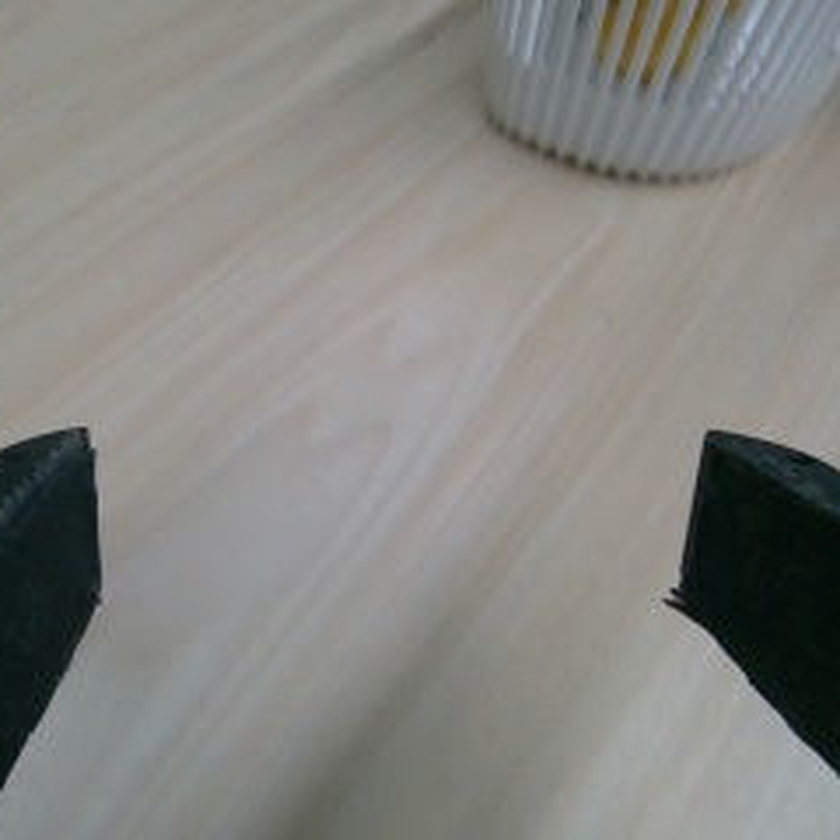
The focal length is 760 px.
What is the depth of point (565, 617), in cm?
18.0
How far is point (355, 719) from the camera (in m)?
0.167
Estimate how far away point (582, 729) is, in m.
0.166
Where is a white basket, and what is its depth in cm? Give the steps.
Position in the image: (652, 89)
Endpoints: (491, 89), (827, 89)
Size in the image = 827 − 491 = 336 px
True size ≈ 11.1 cm
Distance = focal length × true size ÷ size in the image = 760 × 11.1 ÷ 336 = 25.1 cm
